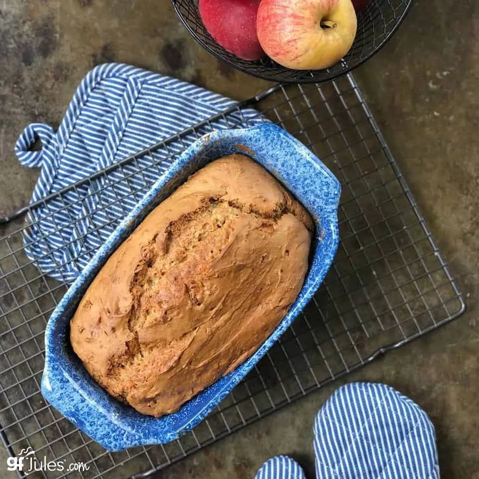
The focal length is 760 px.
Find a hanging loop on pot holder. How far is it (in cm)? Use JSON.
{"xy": [30, 141], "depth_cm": 72.4}
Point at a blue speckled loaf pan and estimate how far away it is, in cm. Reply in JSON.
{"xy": [168, 428], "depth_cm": 60.5}
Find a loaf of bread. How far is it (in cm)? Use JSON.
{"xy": [194, 288], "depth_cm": 57.5}
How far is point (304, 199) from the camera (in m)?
0.608
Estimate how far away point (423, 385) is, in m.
0.734
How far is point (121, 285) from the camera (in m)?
0.577
